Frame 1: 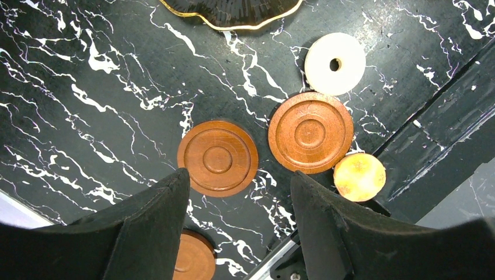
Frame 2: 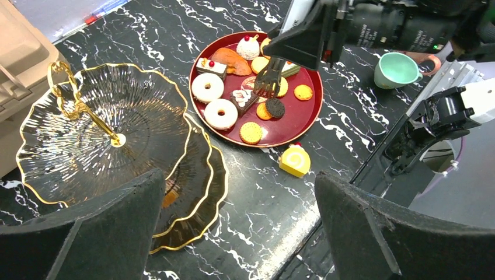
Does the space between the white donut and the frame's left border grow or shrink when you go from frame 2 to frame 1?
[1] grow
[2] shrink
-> 1
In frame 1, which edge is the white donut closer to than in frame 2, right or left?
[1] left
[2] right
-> 2
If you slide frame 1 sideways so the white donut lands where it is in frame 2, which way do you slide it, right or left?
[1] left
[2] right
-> 1
